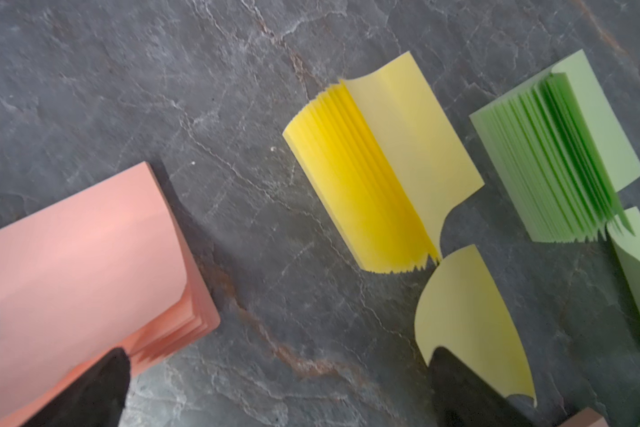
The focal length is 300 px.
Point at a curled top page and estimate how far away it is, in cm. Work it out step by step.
Location: (379, 151)
Opposite edges: (340, 82), (440, 256)
Size in the image = √((440 − 340)² + (256 − 82)²) = 201 px
True size ≈ 8.3 cm
Depth = focal length × true size ÷ size in the image = 300 × 8.3 ÷ 201 = 12.4 cm
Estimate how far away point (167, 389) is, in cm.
13.8
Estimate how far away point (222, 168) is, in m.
0.149
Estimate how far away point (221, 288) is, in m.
0.145
